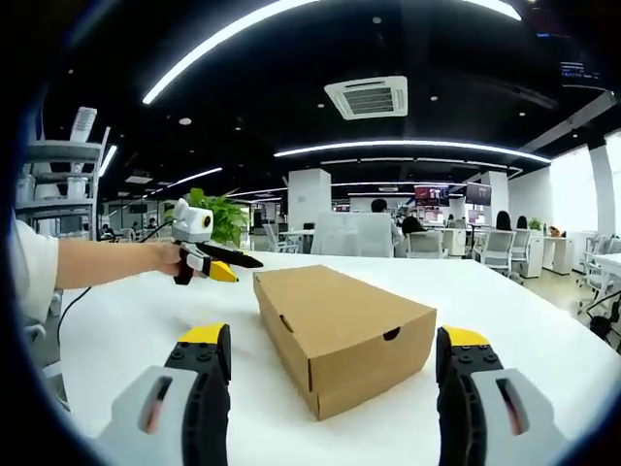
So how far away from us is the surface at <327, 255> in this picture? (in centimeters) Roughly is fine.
115 centimeters
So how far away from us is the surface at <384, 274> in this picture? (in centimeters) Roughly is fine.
72 centimeters
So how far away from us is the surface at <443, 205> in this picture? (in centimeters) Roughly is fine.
294 centimeters
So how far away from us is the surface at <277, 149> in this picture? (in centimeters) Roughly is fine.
396 centimeters
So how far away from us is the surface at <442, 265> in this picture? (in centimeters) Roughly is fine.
80 centimeters
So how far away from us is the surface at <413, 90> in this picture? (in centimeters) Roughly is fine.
199 centimeters
